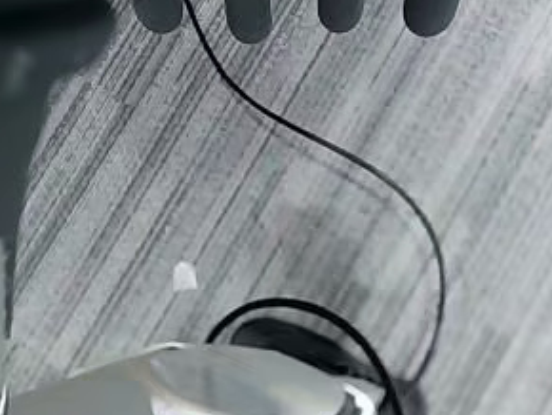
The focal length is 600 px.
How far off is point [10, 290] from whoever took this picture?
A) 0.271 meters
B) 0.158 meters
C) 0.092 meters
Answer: C) 0.092 meters
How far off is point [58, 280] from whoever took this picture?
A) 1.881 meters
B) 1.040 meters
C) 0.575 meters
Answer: C) 0.575 meters
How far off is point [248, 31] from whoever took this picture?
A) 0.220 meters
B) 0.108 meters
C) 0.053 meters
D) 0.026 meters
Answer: A) 0.220 meters
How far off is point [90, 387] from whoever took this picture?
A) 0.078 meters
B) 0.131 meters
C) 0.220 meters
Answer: C) 0.220 meters
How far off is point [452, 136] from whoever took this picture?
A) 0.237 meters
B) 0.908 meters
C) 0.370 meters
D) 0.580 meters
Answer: D) 0.580 meters
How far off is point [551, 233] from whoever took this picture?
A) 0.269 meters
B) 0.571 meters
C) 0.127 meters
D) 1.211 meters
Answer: B) 0.571 meters
